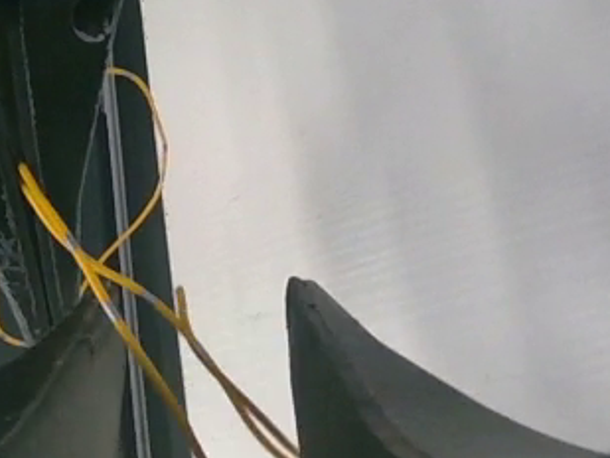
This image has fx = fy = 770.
Input: the surface at 476,273 further than 60 centimeters from cam
(yes/no)
Output: No.
Input: Estimate the distance between the camera and the surface at 235,273. Measure in cm.
Output: Approx. 35.3 centimeters.
Input: Depth to the surface at 156,87, please. Measure in cm.
Output: Approx. 40.0 centimeters.
Input: How far apart are the surface at 235,273 and the surface at 476,273 in real space, point to point in cm?
Output: Approx. 10.9 centimeters.
Input: distance camera the surface at 212,204
Measure in cm.
Output: Approx. 36.7 centimeters.
Input: How far does the camera sit from the surface at 378,194 in cm?
Output: Approx. 32.8 centimeters.
Input: What depth does the camera see the surface at 263,372 at in cm?
Output: Approx. 33.5 centimeters.
Input: Length of the straight line joining the surface at 263,372 and the surface at 4,14 in cm?
Output: Approx. 24.7 centimeters.
